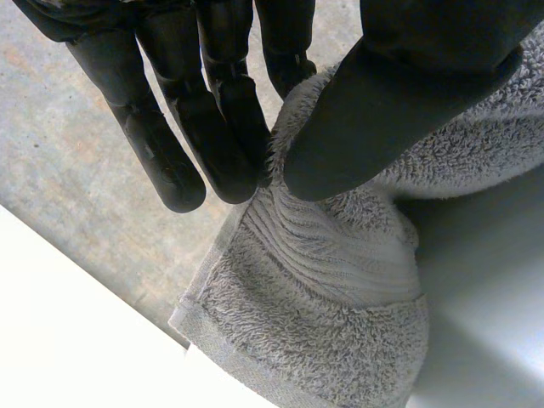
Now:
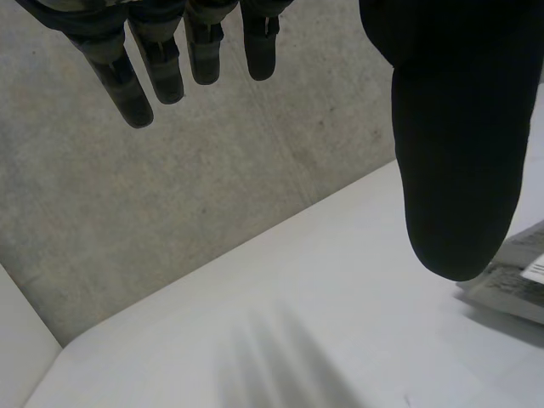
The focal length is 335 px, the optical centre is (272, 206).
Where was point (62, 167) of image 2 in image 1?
[130, 192]
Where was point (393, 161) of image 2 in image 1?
hidden
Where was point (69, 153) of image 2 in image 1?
[131, 177]
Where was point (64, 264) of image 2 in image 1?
[162, 278]
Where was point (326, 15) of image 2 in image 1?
out of view
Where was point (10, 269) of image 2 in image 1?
[121, 294]
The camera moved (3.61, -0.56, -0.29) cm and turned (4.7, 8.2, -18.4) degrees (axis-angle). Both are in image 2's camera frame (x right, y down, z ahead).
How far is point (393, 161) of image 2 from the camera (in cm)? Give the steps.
In image 1: hidden, so can't triangulate
Depth ≈ 77.4 cm
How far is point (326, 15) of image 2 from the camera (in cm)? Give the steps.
In image 1: out of view, so can't triangulate
Depth ≈ 69.9 cm
